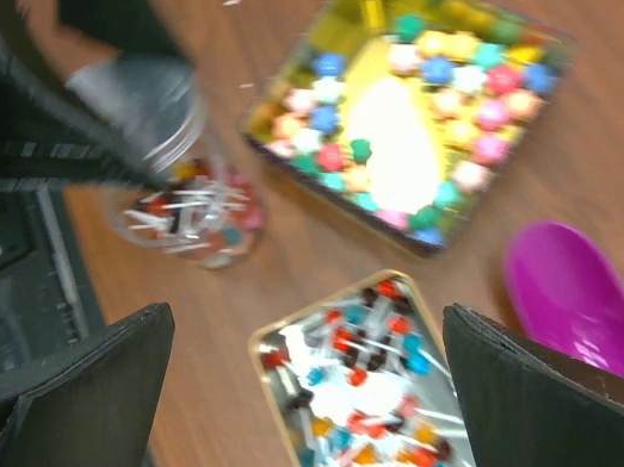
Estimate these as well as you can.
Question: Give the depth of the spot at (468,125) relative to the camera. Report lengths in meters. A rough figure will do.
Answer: approximately 0.35 m

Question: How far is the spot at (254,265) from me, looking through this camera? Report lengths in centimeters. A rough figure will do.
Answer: approximately 37 cm

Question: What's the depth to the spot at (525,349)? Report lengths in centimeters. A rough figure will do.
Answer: approximately 10 cm

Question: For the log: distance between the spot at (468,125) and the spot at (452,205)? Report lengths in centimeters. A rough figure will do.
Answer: approximately 6 cm

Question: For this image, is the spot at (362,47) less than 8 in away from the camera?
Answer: no

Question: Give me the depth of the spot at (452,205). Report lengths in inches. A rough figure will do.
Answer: approximately 13 in

